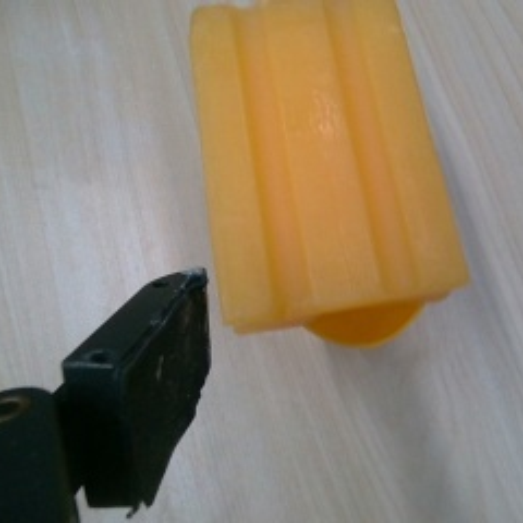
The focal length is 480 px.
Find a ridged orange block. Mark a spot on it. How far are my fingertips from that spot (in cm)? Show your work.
Where the fingertips would meet: at (370, 288), depth: about 11.2 cm
Ridged orange block: at (338, 245), depth: about 13.5 cm
Forward = object depth - fingertip depth = 13.5 - 11.2 = 2.3 cm
Right of the fingertips: about -0.7 cm
Down from the fingertips: about -1.1 cm
Total distance = sqrt(forward^2 + right^2 + down^2) = sqrt(2.3^2 + (-0.7)^2 + (-1.1)^2) = 2.6 cm
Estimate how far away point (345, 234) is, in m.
0.136
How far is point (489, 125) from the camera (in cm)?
24.8
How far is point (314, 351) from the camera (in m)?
0.213
